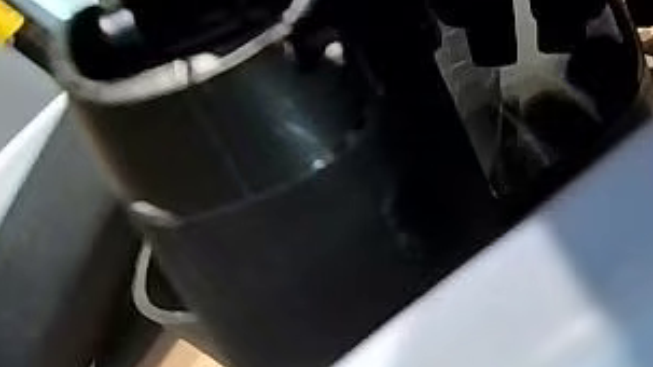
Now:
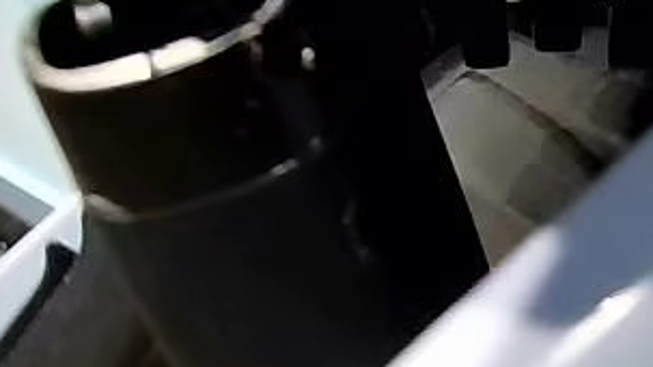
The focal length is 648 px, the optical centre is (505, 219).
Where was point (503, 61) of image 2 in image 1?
on the gripper
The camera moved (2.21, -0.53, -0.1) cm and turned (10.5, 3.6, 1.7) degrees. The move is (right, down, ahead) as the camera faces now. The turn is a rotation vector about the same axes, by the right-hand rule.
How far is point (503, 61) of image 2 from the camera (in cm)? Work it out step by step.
Same point in image 1: it moves with the camera, so can't triangulate
Estimated depth ≈ 8.8 cm
